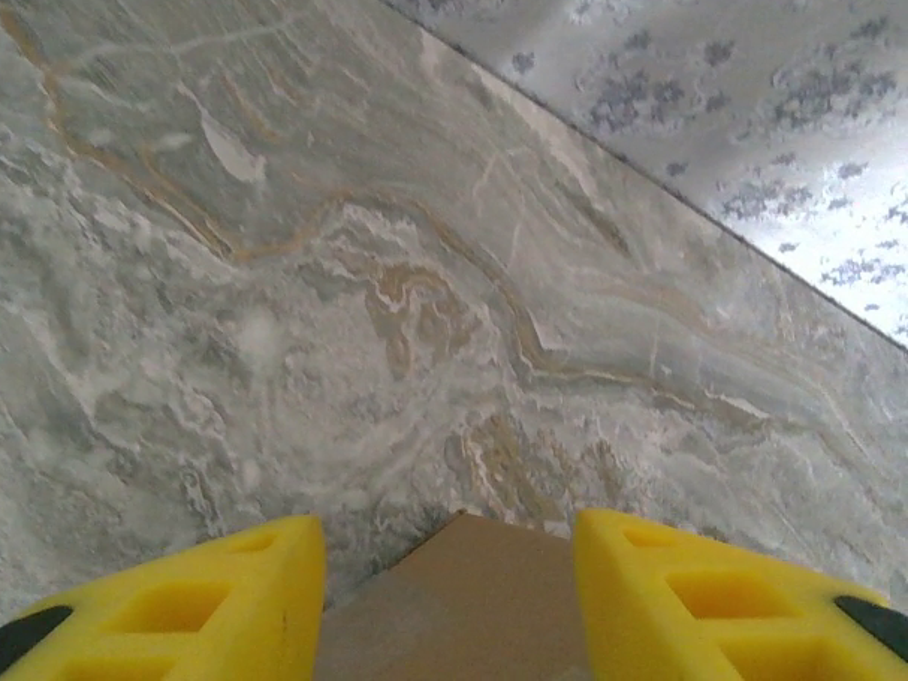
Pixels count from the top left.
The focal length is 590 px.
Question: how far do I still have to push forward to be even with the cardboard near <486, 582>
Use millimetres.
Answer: About 62 mm.

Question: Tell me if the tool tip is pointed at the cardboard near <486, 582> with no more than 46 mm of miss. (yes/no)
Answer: No.

